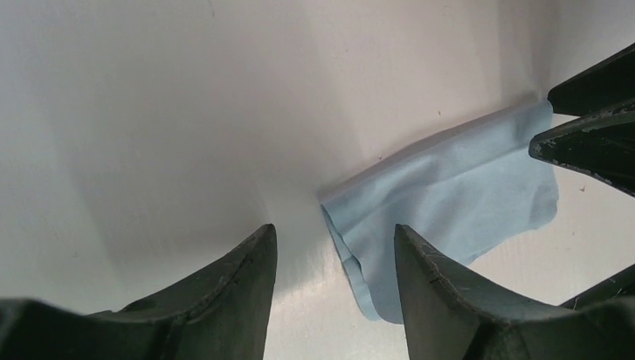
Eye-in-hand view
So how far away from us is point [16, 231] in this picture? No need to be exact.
13 cm
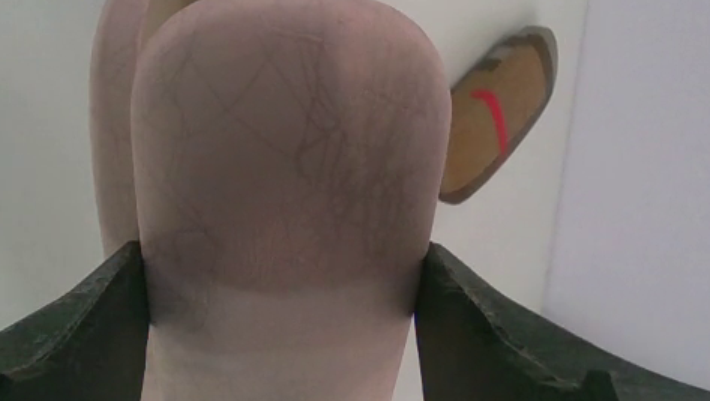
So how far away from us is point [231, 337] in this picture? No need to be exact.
13 cm
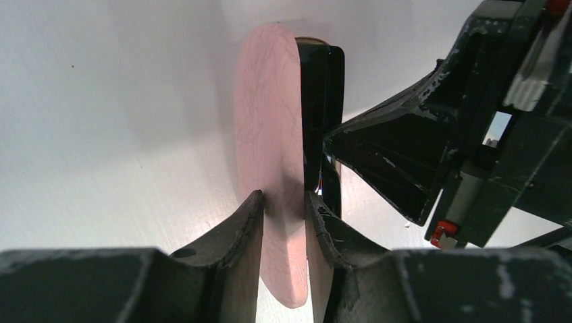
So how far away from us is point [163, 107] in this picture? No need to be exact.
19 cm
